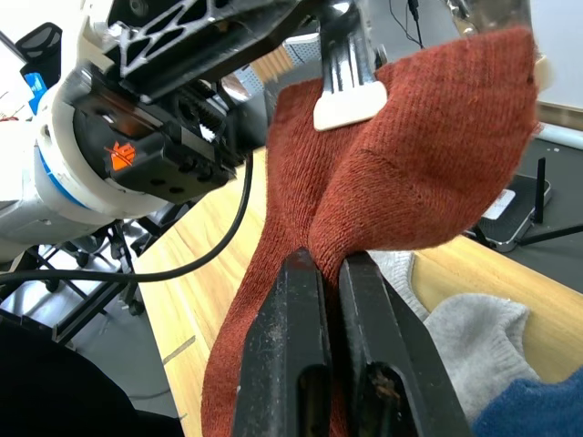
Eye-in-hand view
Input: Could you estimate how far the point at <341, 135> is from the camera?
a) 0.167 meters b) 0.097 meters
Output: b)
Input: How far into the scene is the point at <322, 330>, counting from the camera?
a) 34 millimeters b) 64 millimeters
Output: b)
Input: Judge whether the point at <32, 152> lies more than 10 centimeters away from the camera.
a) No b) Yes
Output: b)
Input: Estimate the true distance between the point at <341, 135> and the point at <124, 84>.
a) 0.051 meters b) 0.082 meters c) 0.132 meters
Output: b)
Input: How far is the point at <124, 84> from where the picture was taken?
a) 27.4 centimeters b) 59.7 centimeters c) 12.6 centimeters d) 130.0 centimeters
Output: c)
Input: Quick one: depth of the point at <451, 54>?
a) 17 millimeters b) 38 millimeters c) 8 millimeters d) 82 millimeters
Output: d)
